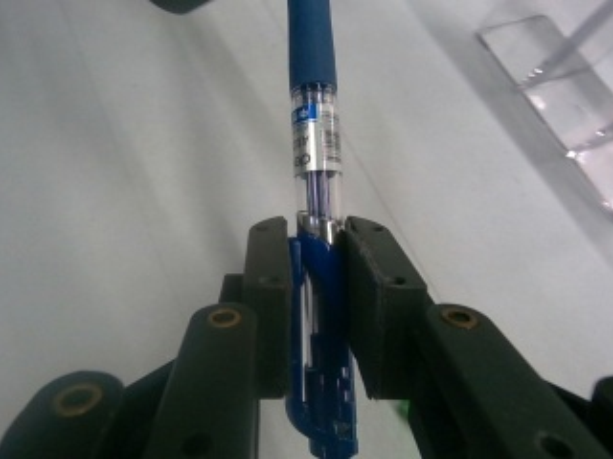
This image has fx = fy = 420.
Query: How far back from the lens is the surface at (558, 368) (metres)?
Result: ~0.168 m
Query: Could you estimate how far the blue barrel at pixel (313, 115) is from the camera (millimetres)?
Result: ~84 mm
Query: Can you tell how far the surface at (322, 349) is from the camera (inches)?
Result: ~3.2 in
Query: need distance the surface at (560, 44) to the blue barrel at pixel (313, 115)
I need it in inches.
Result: ~9.0 in
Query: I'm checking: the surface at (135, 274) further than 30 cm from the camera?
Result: no
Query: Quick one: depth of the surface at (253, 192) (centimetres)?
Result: ~16.5 cm
